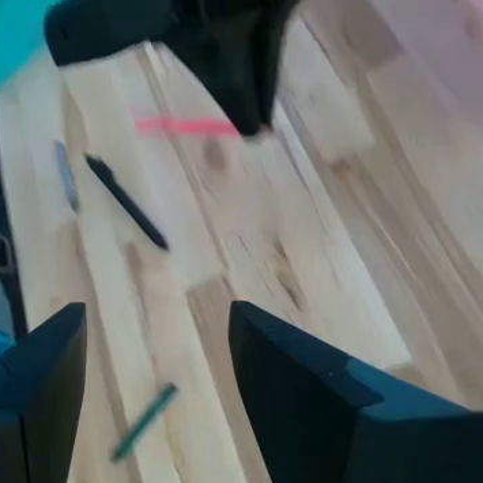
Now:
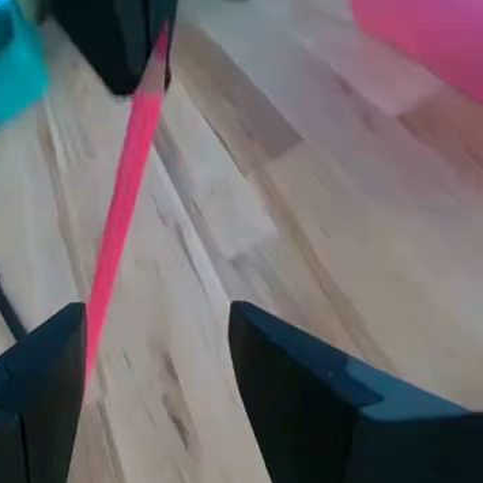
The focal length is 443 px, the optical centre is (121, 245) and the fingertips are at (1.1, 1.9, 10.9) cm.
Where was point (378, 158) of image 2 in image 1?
[476, 72]
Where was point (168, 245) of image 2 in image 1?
[273, 152]
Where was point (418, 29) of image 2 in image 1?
out of view
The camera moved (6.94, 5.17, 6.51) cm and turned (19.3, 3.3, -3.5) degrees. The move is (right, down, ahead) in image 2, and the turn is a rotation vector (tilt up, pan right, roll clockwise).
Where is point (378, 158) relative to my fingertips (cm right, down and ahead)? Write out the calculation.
Match in image 1: (476, 72)
Lens distortion: small
Corrected for the turn = (476, 72) rotated by (-19.3, -3.3, 3.5) degrees = (421, 251)
Parallax in y = 251 − 158 = 93 px
Pixels from centre = 251 − 245 = 6 px
Depth = (focal length × move down − pixels from centre × move ahead) ÷ parallax = (443 × 5.17 − 6 × 6.51) ÷ 93 = (2290.31 − 39.06) ÷ 93 = 2251.25 ÷ 93 = 24.2 cm
Right of the camera ≈ 14.2 cm
Down from the camera ≈ -4.8 cm
Offset = (right, down, depth) − fingertips = (14.2, -4.8, 24.2) − (1.1, 1.9, 10.9) = (13.1, -6.7, 13.3) cm
Between the fingers? no
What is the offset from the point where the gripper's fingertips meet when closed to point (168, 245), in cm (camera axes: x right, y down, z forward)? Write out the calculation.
Match in image 1: (273, 152)
Lens distortion: small
Corrected for the turn = (273, 152) rotated by (-19.3, -3.3, 3.5) degrees = (244, 312)
Parallax in x = 244 − 168 = 76 px
Pixels from centre = 244 − 121 = 123 px
Depth = (focal length × move right − pixels from centre × move ahead) ÷ parallax = (443 × 6.94 − 123 × 6.51) ÷ 76 = (3074.42 − 800.73) ÷ 76 = 2273.69 ÷ 76 = 29.9 cm
Right of the camera = (x − centre x) × depth ÷ focal length = (168 − 121) × 29.9 ÷ 443 = 3.2 cm
Down from the camera = (y − centre y) × depth ÷ focal length = (245 − 245) × 29.9 ÷ 443 = 0.0 cm
Offset = (right, down, depth) − fingertips = (3.2, 0.0, 29.9) − (1.1, 1.9, 10.9) = (2.1, -1.9, 19.0) cm
Between the fingers? no
